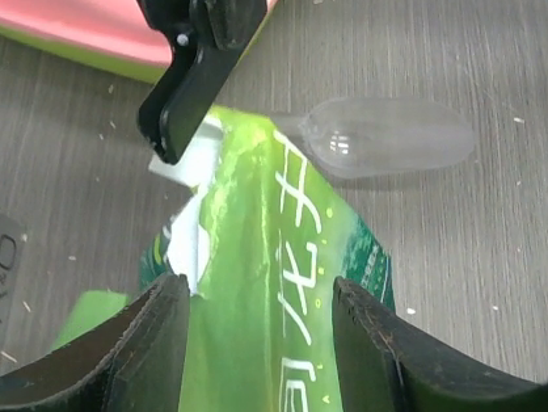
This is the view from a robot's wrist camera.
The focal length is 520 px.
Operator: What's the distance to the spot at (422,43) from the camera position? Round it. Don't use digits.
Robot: Forty-five centimetres.
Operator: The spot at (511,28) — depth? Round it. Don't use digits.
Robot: Forty-six centimetres.
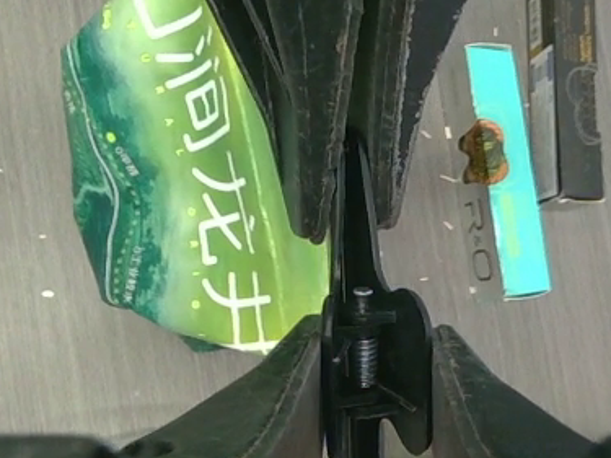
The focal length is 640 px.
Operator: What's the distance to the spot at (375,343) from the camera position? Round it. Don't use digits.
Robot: Fourteen centimetres.
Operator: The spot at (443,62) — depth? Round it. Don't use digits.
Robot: Fifty centimetres.
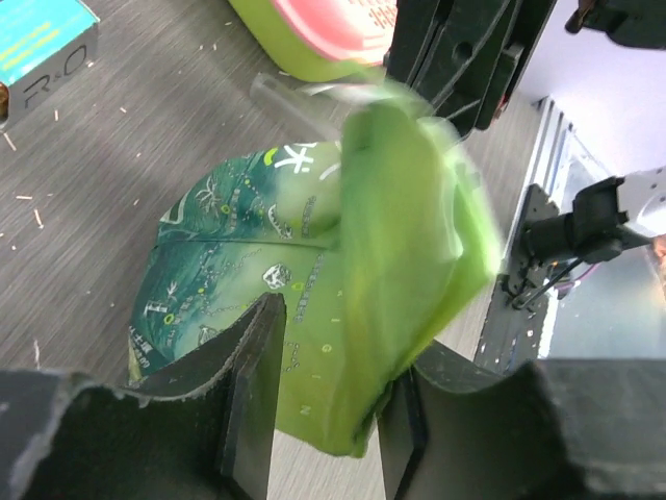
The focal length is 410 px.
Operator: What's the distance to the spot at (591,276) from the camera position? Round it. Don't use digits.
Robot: Sixty-eight centimetres.
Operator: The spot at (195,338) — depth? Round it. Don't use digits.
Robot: Nineteen centimetres.
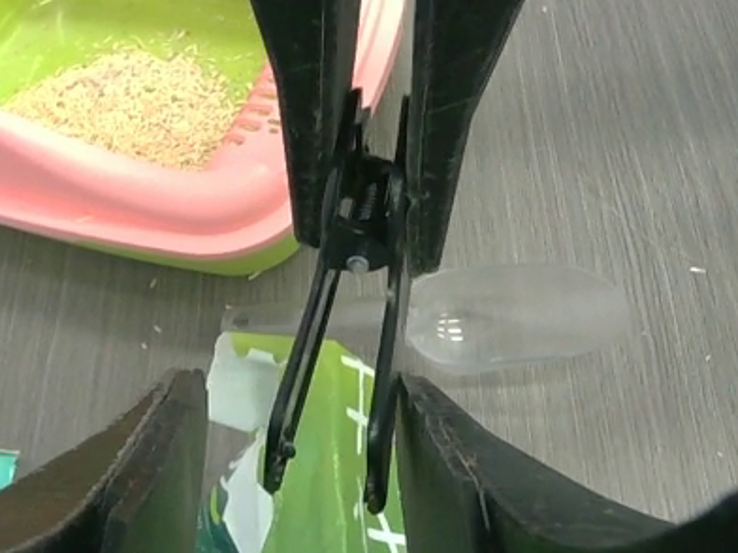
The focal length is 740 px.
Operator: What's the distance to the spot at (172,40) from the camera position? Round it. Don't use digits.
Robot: Fifty-eight centimetres.
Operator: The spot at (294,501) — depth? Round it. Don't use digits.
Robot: Twenty-two centimetres.
